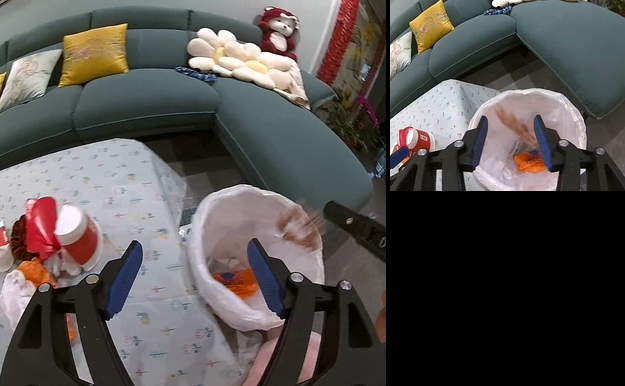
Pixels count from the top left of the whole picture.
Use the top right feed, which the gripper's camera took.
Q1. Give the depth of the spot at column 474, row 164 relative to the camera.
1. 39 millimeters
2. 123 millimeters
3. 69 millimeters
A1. 3

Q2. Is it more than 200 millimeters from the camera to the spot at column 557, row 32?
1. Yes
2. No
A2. 1

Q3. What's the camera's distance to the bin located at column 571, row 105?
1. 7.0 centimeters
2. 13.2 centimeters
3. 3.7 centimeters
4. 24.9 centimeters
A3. 4

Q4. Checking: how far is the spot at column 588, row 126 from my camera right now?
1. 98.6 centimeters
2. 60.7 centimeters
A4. 2

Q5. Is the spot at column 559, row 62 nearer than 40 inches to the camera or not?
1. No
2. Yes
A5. 2

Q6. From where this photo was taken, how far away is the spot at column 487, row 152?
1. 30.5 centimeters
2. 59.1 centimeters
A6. 1

